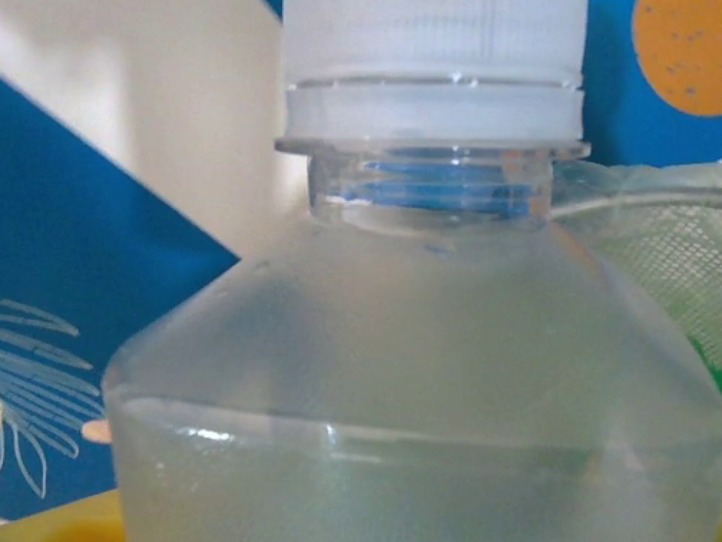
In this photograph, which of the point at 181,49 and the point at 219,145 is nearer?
the point at 181,49

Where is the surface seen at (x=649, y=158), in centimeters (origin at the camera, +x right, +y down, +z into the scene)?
(19.2, -7.5, 36.4)

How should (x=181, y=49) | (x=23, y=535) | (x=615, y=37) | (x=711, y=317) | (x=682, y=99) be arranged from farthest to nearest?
(x=682, y=99)
(x=615, y=37)
(x=181, y=49)
(x=711, y=317)
(x=23, y=535)

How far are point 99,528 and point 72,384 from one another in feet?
1.400

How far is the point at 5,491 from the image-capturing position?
0.535m

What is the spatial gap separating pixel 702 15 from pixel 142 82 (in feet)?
0.989

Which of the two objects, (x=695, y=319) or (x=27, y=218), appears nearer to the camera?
(x=695, y=319)

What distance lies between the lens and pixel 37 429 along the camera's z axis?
0.477m

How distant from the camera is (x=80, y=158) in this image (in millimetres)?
316

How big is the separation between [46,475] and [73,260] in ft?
0.908

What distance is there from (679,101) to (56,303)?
422 mm

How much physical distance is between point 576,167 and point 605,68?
0.398 ft

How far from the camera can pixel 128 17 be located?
0.270 meters

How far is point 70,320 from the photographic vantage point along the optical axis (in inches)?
15.68

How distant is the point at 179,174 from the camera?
0.331 metres

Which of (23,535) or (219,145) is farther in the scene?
(219,145)

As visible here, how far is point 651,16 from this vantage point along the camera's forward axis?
299mm

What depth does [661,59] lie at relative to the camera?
0.316 metres

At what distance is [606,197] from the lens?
0.219m

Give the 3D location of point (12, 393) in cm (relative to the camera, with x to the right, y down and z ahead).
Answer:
(-26.9, 9.5, 44.3)

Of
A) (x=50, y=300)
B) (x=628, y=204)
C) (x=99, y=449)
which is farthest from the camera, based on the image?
(x=99, y=449)

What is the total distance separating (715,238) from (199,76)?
248 mm

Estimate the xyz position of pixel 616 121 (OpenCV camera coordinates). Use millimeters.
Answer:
(158, -93, 342)
